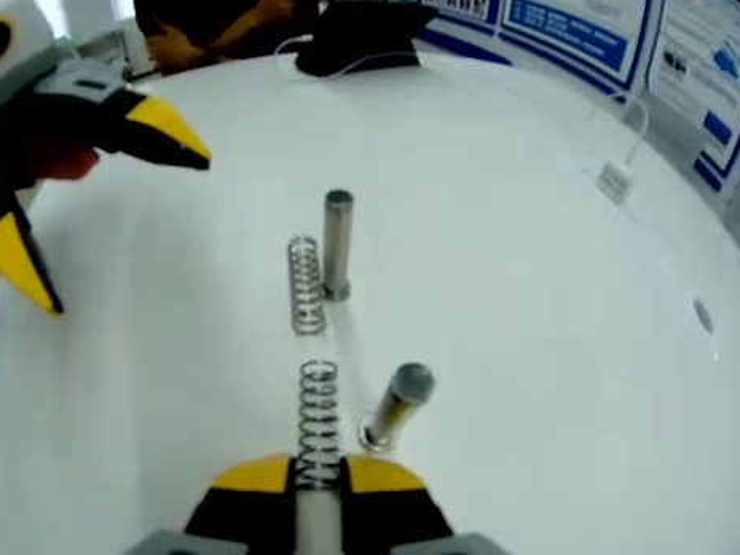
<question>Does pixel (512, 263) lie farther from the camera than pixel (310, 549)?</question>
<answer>yes</answer>
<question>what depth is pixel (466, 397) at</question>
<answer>13.9 cm</answer>
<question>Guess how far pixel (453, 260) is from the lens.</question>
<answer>19.4 cm</answer>
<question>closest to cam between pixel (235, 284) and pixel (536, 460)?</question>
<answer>pixel (536, 460)</answer>
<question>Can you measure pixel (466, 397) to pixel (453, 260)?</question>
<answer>8.3 cm</answer>
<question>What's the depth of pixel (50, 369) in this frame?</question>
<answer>11.2 cm</answer>
